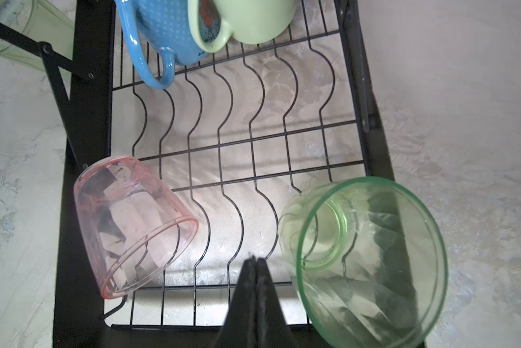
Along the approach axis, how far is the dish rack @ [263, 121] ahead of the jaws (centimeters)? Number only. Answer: 16.1
